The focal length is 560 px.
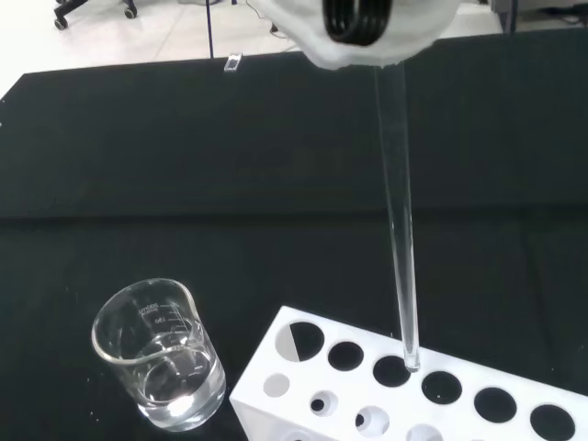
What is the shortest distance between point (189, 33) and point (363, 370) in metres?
2.486

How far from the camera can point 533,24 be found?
222.5cm

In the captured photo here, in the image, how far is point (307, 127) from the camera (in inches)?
26.38

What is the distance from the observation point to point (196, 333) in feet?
1.190

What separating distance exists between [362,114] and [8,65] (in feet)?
7.999

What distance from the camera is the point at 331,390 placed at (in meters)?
0.322

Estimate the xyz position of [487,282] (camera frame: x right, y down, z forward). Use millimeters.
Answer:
(159, 51, 472)

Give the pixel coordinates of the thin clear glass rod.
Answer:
(397,230)

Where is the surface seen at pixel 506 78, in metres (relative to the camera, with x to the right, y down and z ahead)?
(0.253, -0.173, 0.683)

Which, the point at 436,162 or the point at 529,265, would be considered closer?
the point at 529,265

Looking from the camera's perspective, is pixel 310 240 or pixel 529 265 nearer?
pixel 529 265

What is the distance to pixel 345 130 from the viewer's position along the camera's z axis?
65.5 centimetres

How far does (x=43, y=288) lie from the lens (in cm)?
53.9

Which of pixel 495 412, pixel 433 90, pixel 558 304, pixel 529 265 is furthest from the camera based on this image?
pixel 433 90

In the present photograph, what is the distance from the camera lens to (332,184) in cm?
58.9

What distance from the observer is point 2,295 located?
541 mm

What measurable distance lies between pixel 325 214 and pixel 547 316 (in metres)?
0.219

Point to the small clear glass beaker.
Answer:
[161,367]

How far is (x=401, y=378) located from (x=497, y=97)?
43.7 cm
